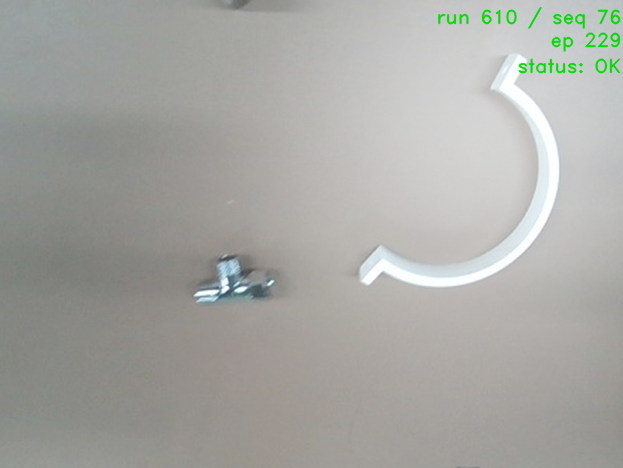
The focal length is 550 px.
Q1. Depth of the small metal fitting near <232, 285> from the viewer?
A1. 43.3 cm

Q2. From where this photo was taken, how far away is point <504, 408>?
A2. 47.5 cm

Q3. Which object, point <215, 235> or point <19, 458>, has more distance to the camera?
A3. point <19, 458>

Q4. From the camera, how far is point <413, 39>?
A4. 38.9 cm

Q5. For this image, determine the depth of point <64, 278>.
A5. 45.2 cm

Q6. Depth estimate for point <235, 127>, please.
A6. 41.2 cm

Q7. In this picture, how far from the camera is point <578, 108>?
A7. 39.8 cm

